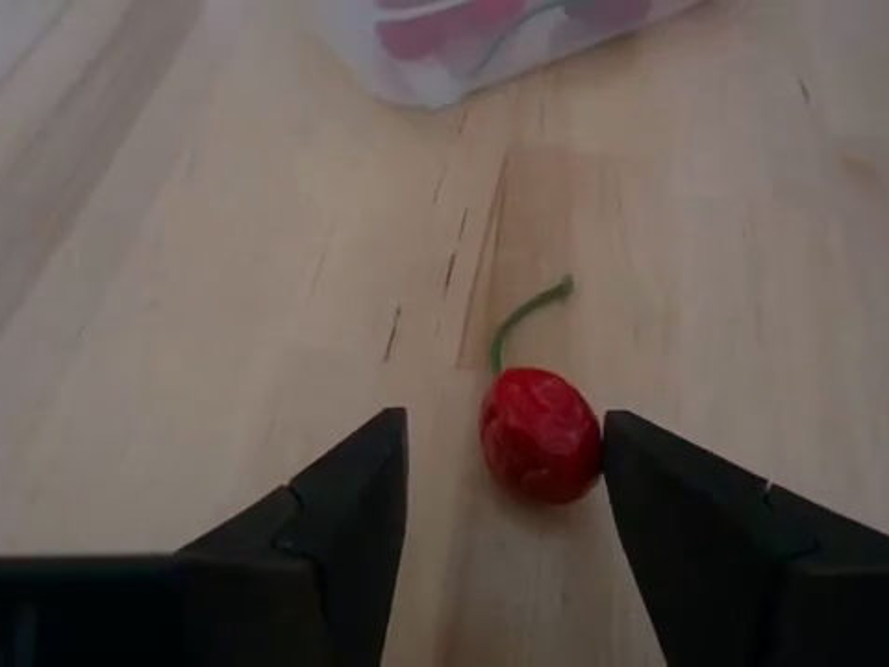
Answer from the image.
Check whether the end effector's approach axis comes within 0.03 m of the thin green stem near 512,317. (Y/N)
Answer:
Y
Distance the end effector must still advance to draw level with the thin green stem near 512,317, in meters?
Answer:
0.041 m
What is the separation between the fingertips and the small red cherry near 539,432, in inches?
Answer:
0.3 in
